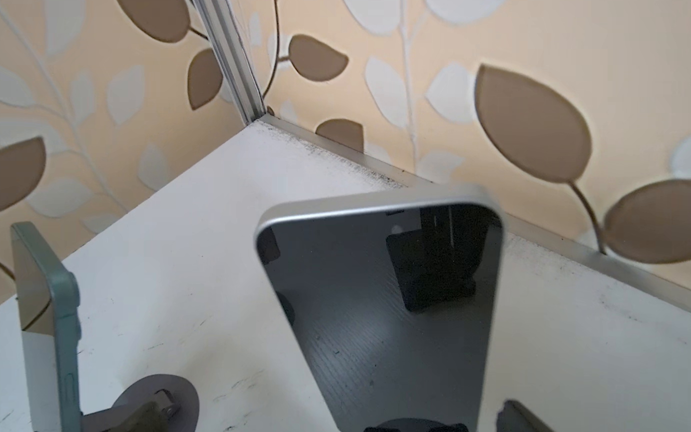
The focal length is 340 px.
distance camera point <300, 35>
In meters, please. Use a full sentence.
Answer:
Point <300, 35> is at a depth of 0.411 metres.
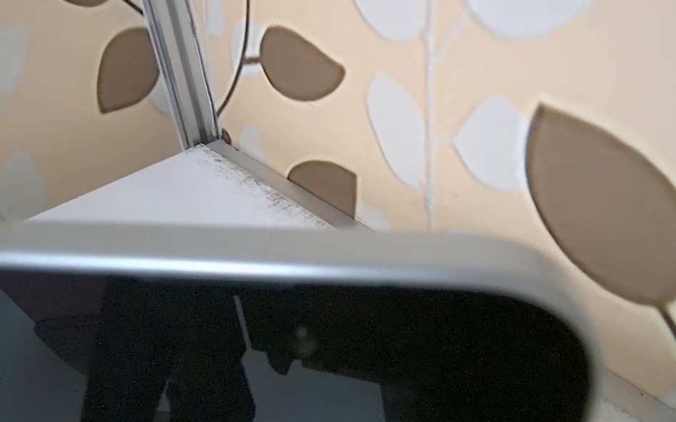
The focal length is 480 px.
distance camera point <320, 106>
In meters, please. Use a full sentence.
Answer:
Point <320, 106> is at a depth of 0.396 metres.
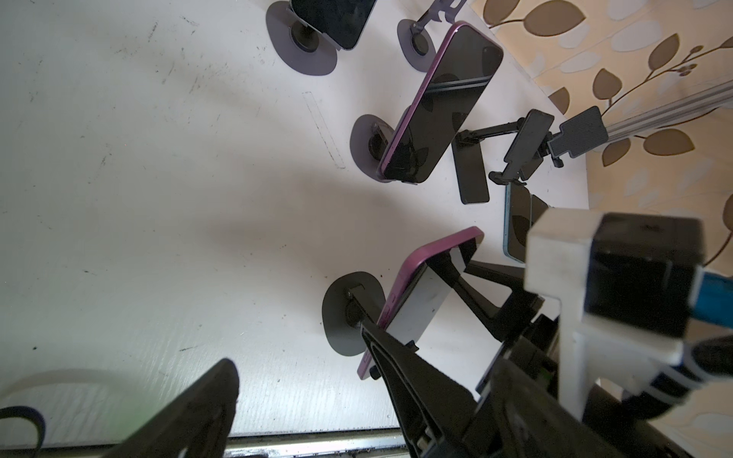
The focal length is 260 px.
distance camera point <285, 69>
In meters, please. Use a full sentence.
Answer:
Point <285, 69> is at a depth of 0.284 metres.
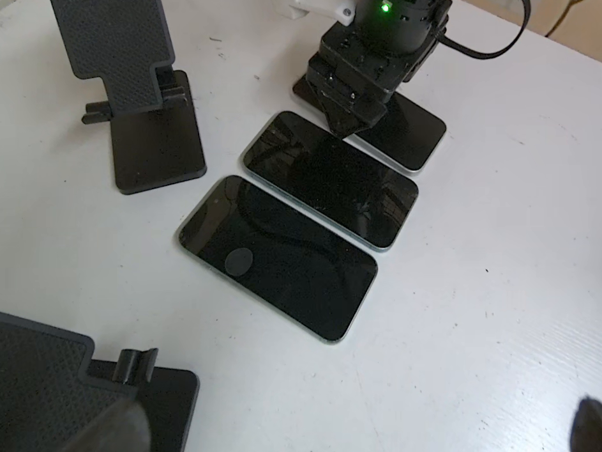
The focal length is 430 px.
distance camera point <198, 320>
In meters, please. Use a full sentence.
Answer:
Point <198, 320> is at a depth of 0.328 metres.
